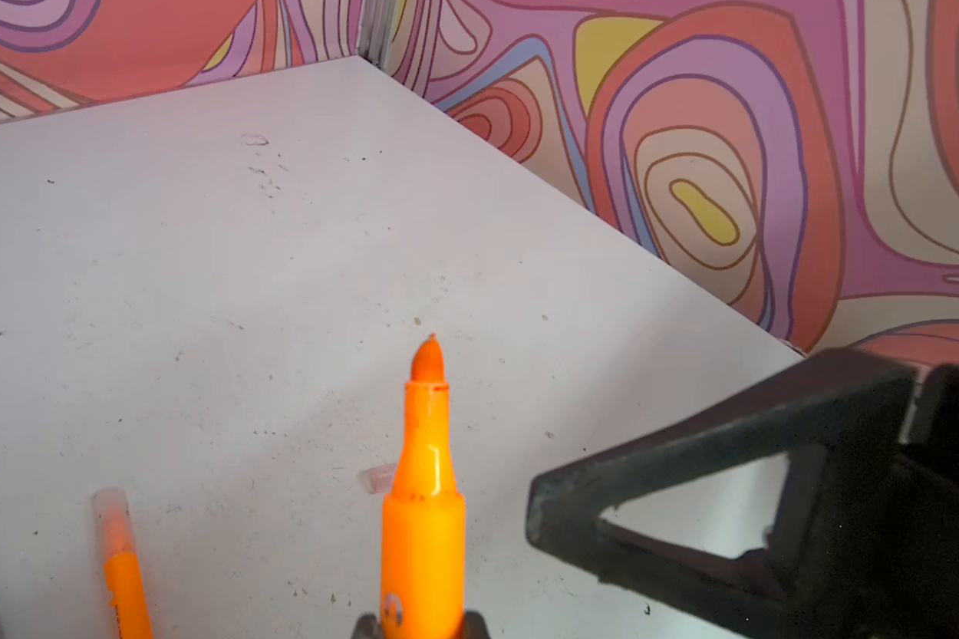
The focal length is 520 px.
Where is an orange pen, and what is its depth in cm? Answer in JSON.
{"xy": [424, 519], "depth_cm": 8.7}
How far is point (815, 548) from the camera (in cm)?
11.3
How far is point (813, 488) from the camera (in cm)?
11.2
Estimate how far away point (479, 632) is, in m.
0.09
